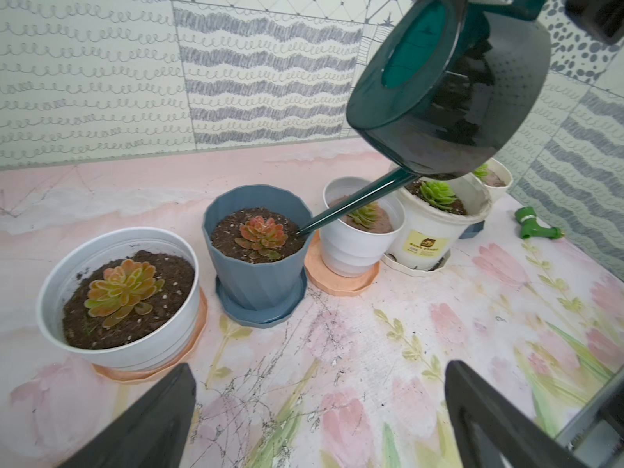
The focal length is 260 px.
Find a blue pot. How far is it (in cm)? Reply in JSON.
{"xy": [258, 285], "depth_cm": 30.9}
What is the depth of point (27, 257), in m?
0.379
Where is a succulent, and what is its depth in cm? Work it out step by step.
Position in the image: (128, 285)
Opposite edges: (111, 268), (132, 310)
Apparent size = sqrt((132 - 111)^2 + (310 - 268)^2) = 47 px
Physical size ≈ 4.5 cm
Distance from the camera = focal length * physical size / apparent size = 260 * 4.5 / 47 = 24.9 cm
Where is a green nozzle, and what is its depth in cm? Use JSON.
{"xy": [526, 217], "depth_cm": 62.0}
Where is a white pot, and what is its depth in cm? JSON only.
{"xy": [146, 353], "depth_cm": 24.4}
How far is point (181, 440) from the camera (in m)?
0.087
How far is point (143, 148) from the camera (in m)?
0.596
